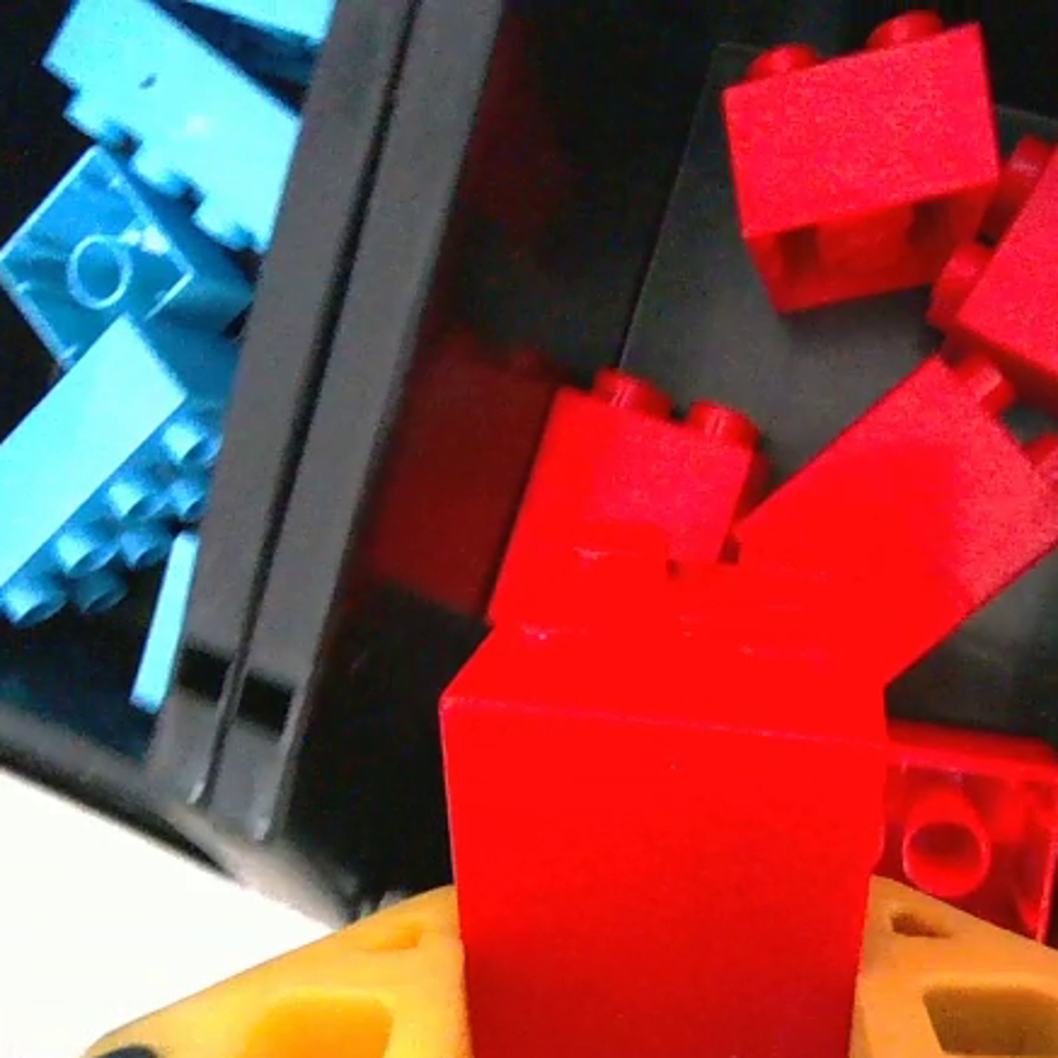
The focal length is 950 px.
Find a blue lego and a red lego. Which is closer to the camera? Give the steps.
Blue lego: pixel (66, 507), depth ≈ 16.9 cm
Red lego: pixel (863, 156), depth ≈ 11.9 cm
Depths: 11.9 < 16.9
Answer: red lego
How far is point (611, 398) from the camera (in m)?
0.146
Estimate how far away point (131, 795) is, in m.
0.161
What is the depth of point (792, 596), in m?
0.088
